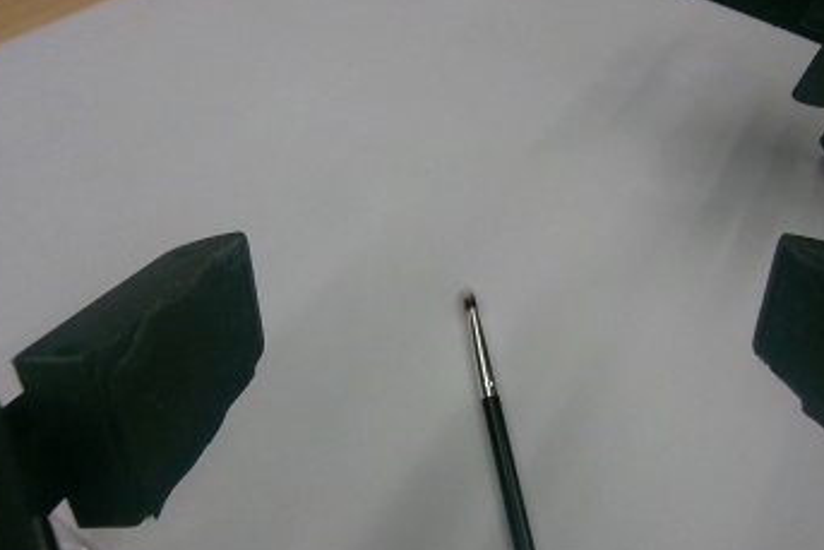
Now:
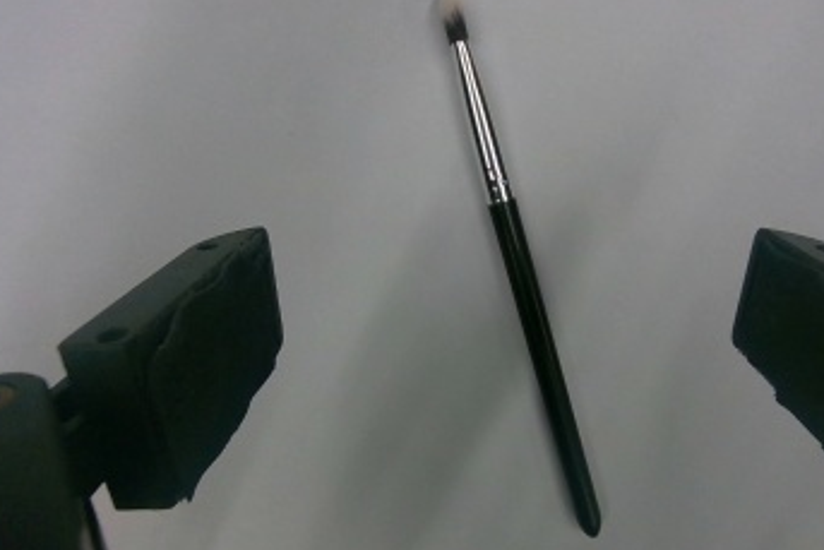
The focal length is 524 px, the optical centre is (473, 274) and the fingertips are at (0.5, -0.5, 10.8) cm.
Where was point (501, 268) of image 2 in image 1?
[487, 439]
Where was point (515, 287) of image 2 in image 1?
[496, 453]
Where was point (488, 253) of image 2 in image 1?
[479, 430]
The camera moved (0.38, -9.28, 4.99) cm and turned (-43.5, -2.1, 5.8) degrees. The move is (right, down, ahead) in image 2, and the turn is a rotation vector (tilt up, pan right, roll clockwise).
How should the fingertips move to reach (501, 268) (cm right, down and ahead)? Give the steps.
Match in image 1: (487, 439)
Lens distortion: small
With the camera's turn undone = (487, 439) rotated by (43.5, 2.1, -5.8) degrees = (504, 15)
Disparity in y = 15 − 268 = -253 px
Pixels from centre = 15 − 274 = -259 px
Depth = (focal length × move down − pixels from centre × move ahead) ÷ disparity = (524 × (-9.28) − (-259) × 4.99) ÷ (-253) = (-4862.72 − (-1292.41)) ÷ (-253) = -3570.31 ÷ (-253) = 14.1 cm
Right of the camera = (x − centre x) × depth ÷ focal length = (501 − 473) × 14.1 ÷ 524 = 0.8 cm
Down from the camera = (y − centre y) × depth ÷ focal length = (268 − 274) × 14.1 ÷ 524 = -0.2 cm
From the fingertips = (right, down, depth) − fingertips = (0.8, -0.2, 14.1) − (0.5, -0.5, 10.8) = (0.3, 0.3, 3.3) cm
Between the fingers? no
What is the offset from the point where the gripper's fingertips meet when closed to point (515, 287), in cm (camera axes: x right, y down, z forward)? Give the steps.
Match in image 1: (496, 453)
Lens distortion: small
With the camera's turn undone = (496, 453) rotated by (43.5, 2.1, -5.8) degrees = (515, 30)
Disparity in y = 30 − 287 = -257 px
Pixels from centre = 30 − 274 = -244 px
Depth = (focal length × move down − pixels from centre × move ahead) ÷ disparity = (524 × (-9.28) − (-244) × 4.99) ÷ (-257) = (-4862.72 − (-1217.56)) ÷ (-257) = -3645.16 ÷ (-257) = 14.2 cm
Right of the camera = (x − centre x) × depth ÷ focal length = (515 − 473) × 14.2 ÷ 524 = 1.1 cm
Down from the camera = (y − centre y) × depth ÷ focal length = (287 − 274) × 14.2 ÷ 524 = 0.4 cm
From the fingertips = (right, down, depth) − fingertips = (1.1, 0.4, 14.2) − (0.5, -0.5, 10.8) = (0.6, 0.9, 3.4) cm
Between the fingers? no
